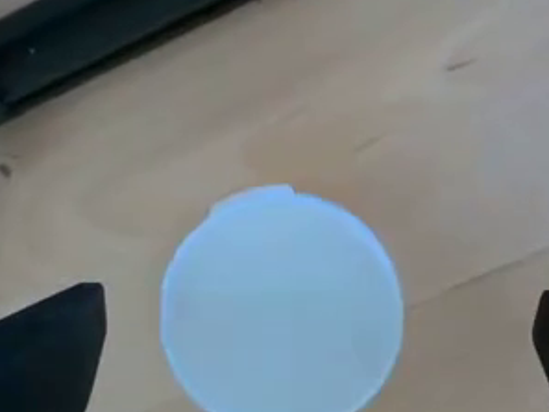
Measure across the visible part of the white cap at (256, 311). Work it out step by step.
Physical size ~ 4.3 cm
Opposite edges: (161, 311), (402, 311)
Size in pixels = 402 - 161 = 241 px
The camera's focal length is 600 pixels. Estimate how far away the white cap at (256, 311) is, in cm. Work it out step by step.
Depth = focal length * physical size / size in pixels = 600 * 4.3 / 241 = 10.7 cm
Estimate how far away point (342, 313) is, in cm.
10.7
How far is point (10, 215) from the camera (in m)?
0.183
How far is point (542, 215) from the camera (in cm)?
16.5
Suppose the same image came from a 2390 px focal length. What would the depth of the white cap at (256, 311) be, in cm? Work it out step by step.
Depth = focal length * physical size / size in pixels = 2390 * 4.3 / 241 = 42.6 cm
